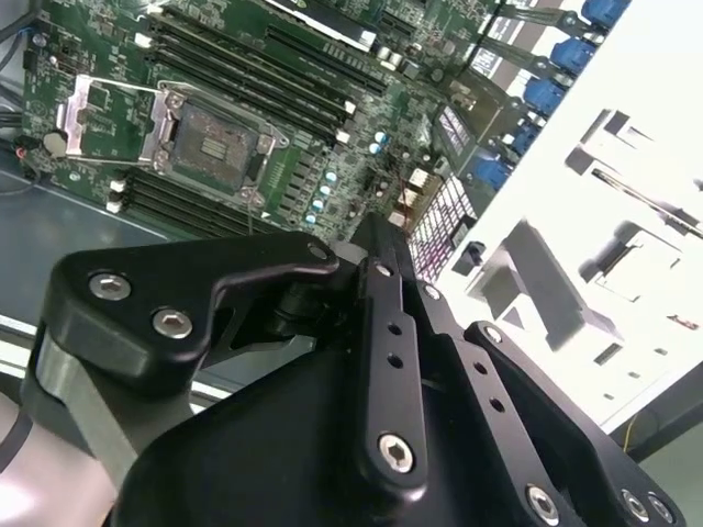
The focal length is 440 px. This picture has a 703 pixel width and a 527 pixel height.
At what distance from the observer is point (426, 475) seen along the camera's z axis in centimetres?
6.3

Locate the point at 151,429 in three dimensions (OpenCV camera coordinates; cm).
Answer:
(-3.0, 2.6, 6.6)

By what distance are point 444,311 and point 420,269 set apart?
0.526ft

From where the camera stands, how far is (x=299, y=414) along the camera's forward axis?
0.073 metres

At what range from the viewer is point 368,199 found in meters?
0.362

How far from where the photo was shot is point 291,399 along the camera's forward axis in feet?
0.247

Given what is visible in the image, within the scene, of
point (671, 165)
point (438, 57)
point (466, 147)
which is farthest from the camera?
point (671, 165)

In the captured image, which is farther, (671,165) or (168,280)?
(671,165)

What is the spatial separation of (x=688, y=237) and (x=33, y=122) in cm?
53.5

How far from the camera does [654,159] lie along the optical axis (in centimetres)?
34.6

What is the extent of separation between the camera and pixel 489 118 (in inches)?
8.73

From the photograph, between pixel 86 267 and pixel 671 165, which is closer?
pixel 86 267

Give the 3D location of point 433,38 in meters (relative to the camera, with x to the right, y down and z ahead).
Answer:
(0.057, -0.152, 0.296)

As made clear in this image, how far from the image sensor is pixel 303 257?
0.360ft

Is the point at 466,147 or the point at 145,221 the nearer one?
the point at 466,147

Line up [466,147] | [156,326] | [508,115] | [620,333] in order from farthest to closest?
1. [620,333]
2. [466,147]
3. [508,115]
4. [156,326]

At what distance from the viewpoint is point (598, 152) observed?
345 mm

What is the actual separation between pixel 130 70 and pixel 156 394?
1.045 ft

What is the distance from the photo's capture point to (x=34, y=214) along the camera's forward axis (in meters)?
0.330

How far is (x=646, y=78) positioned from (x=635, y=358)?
0.980ft

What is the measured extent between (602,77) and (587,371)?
40.4 cm

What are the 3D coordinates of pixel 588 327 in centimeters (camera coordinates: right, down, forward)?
(14.6, 4.1, 26.4)

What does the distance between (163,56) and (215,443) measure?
31.8 cm
